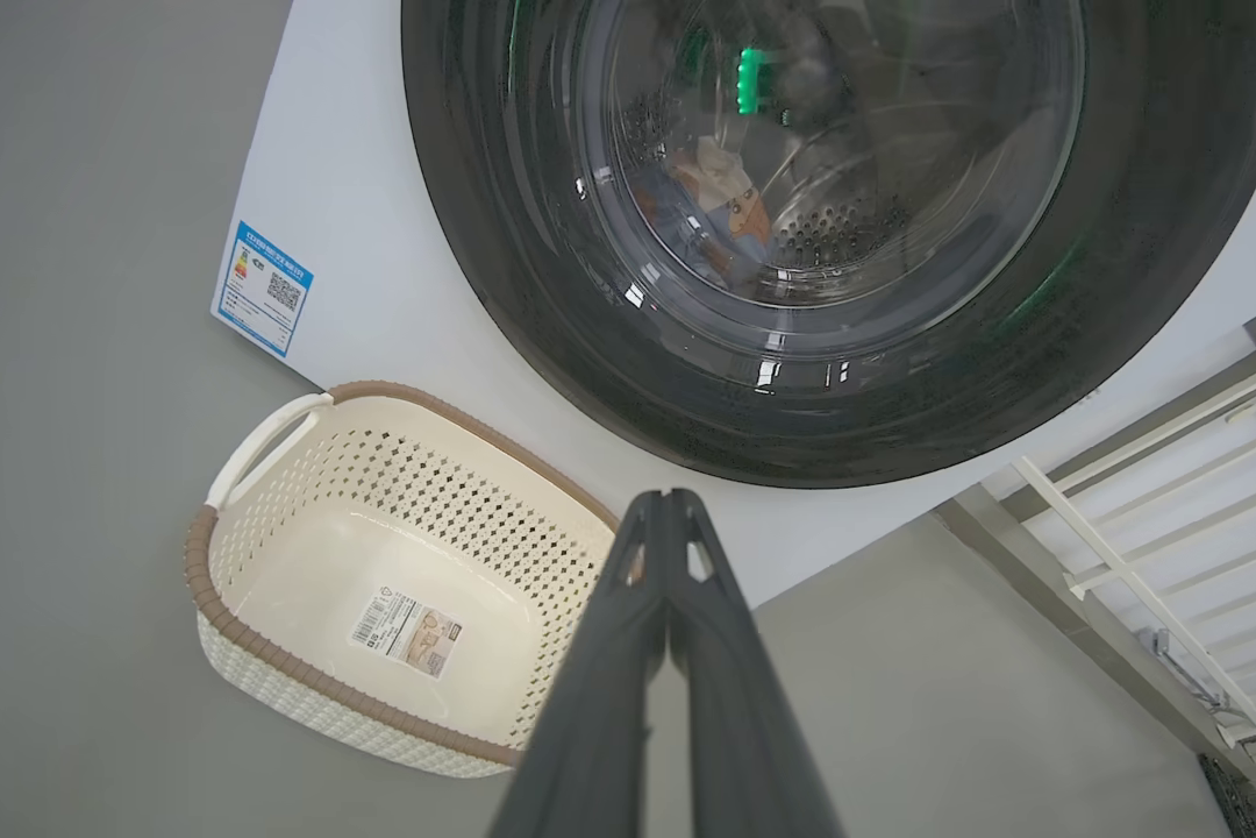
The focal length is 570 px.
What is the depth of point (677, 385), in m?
0.41
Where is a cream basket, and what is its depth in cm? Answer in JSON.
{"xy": [397, 525], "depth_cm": 50.2}
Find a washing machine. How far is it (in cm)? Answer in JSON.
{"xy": [1115, 184], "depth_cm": 29.5}
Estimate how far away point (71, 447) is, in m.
0.38
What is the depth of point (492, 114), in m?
0.32
